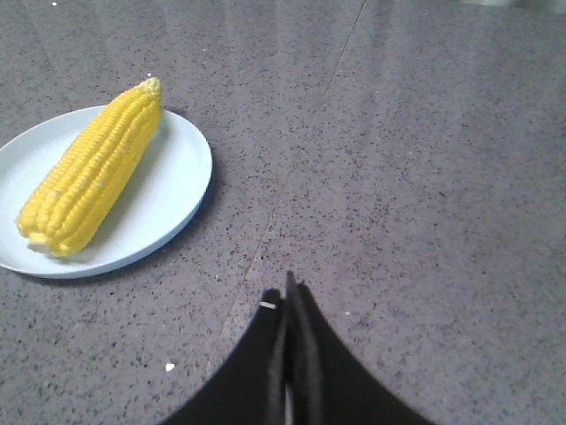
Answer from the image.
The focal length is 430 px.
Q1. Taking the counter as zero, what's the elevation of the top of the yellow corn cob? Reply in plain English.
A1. It reaches 5.2 centimeters.

